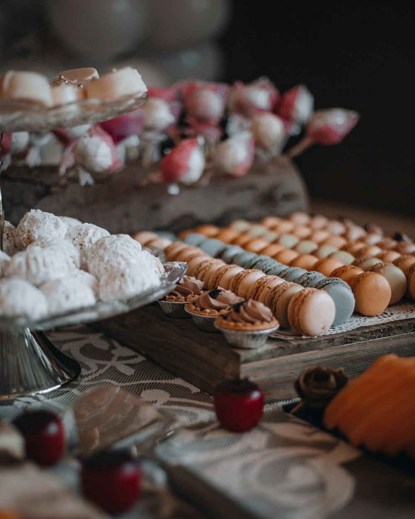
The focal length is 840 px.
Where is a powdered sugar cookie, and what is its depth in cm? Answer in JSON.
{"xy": [67, 294], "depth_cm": 57.6}
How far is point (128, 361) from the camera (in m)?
0.739
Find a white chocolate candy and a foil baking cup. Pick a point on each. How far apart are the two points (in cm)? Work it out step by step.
White chocolate candy: at (116, 85), depth ~ 61.6 cm
Foil baking cup: at (246, 336), depth ~ 61.7 cm
Offset in the image plane ~ 20.8 cm
Depth offset = 61.7 - 61.6 = 0.1 cm
Total distance = sqrt(offset in the image plane**2 + depth offset**2) = sqrt(20.8**2 + 0.1**2) = 20.8 cm
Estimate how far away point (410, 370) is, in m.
0.555
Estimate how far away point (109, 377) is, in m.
0.701
